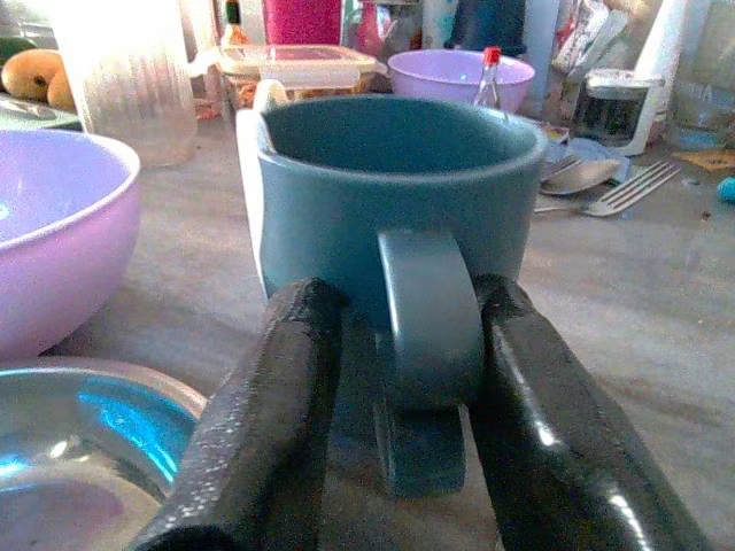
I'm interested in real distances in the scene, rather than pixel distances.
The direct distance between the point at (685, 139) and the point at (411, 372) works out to 50 centimetres.
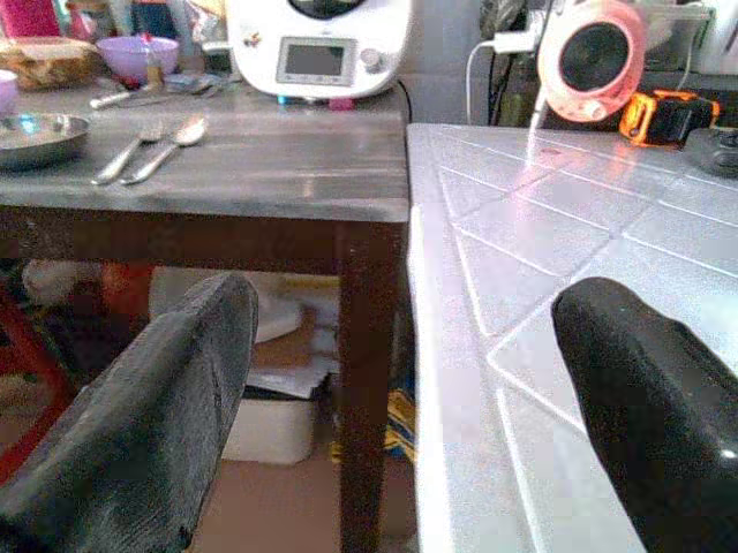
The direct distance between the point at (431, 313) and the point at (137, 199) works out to 30 centimetres.
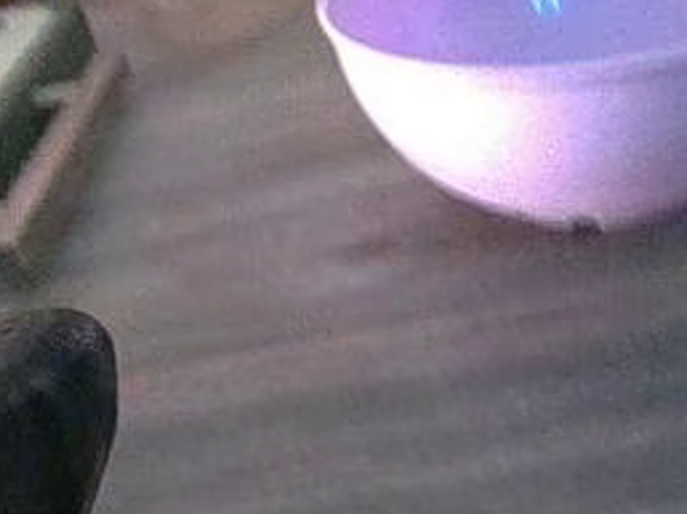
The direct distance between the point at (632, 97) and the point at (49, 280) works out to 18 centimetres.
